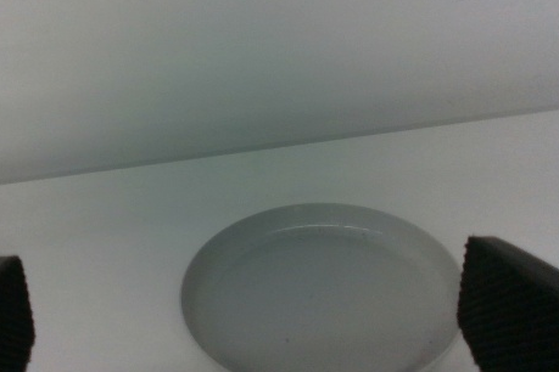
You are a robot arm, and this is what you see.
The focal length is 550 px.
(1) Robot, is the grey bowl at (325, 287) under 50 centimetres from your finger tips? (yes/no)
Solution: yes
